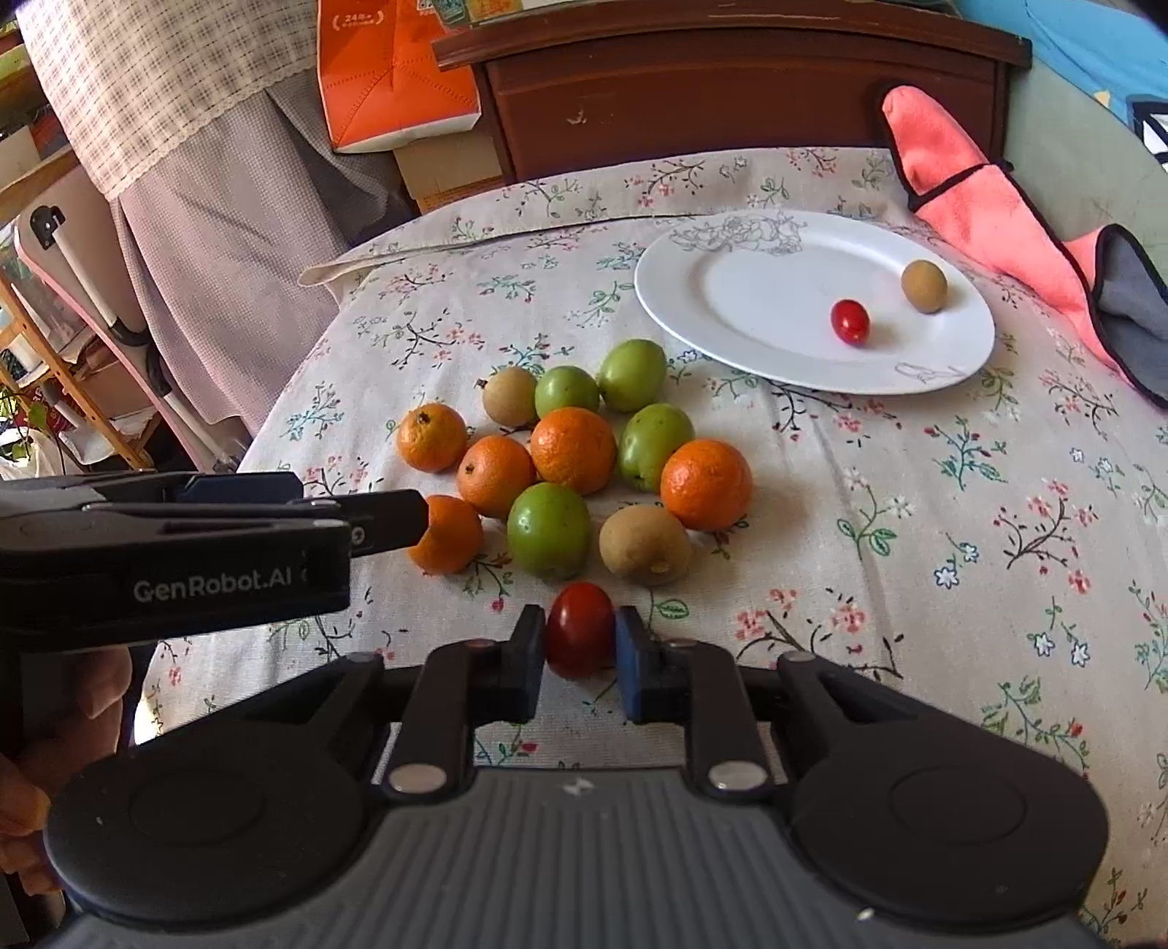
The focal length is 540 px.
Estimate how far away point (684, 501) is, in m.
0.17
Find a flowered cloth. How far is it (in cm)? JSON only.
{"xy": [912, 512], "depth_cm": 17.4}
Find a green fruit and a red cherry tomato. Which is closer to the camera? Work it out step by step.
Green fruit: at (549, 530), depth ≈ 17.6 cm
Red cherry tomato: at (579, 632), depth ≈ 13.1 cm
Depths: 13.1 < 17.6
Closer: red cherry tomato
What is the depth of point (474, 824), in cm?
4.9
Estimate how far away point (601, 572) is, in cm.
18.5
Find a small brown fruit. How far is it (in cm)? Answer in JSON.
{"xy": [923, 287], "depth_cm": 23.1}
